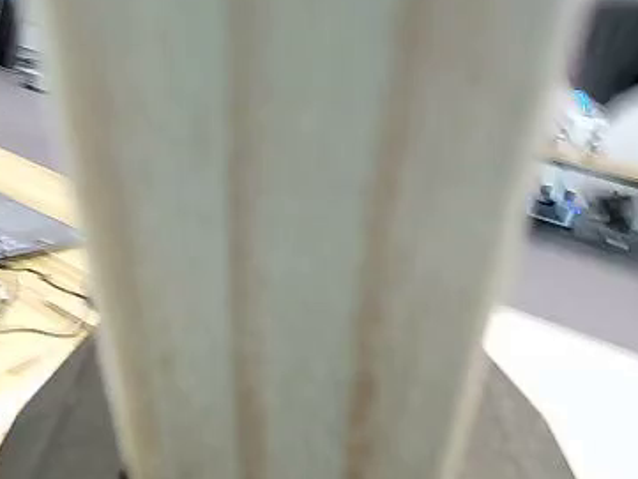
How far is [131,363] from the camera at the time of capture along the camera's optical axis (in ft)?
0.148

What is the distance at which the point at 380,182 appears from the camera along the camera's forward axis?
40 millimetres

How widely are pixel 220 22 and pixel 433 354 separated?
1.24 inches

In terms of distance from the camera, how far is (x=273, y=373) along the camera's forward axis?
0.046 metres

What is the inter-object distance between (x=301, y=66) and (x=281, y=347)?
0.023 m

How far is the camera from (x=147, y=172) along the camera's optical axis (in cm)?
3.9

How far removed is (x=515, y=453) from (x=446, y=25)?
0.045 m

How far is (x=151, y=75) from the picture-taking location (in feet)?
0.119

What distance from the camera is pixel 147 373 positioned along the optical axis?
0.149 ft

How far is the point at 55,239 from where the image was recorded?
0.887 m

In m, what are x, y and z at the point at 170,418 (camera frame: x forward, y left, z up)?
(0.047, 0.013, -0.016)

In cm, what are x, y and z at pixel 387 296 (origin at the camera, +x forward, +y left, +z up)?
(4.4, -0.6, -0.5)

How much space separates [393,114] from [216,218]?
15mm

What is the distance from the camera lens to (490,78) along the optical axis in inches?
1.50

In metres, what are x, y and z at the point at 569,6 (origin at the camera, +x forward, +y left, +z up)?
(0.037, -0.017, 0.016)

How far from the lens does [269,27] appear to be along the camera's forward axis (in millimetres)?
35

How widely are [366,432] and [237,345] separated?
0.015 m
